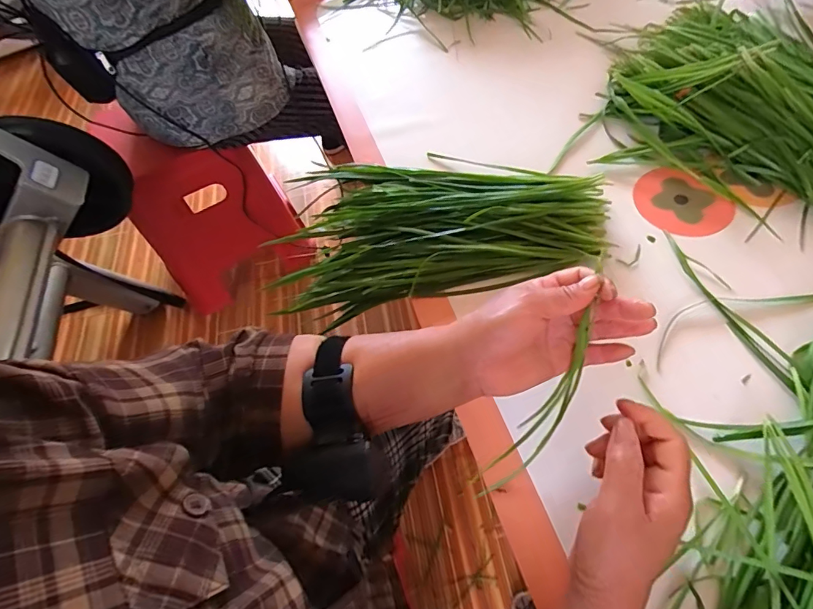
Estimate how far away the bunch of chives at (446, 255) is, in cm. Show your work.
Edge pixels: (283, 280), (607, 203)
Physical size ≈ 34.7 cm
Apparent size = √((607 − 283)² + (280 − 203)²) = 333 px
Focal length ≈ 450 px
Distance from the camera = focal length × physical size ÷ apparent size = 450 × 34.7 ÷ 333 = 46.9 cm
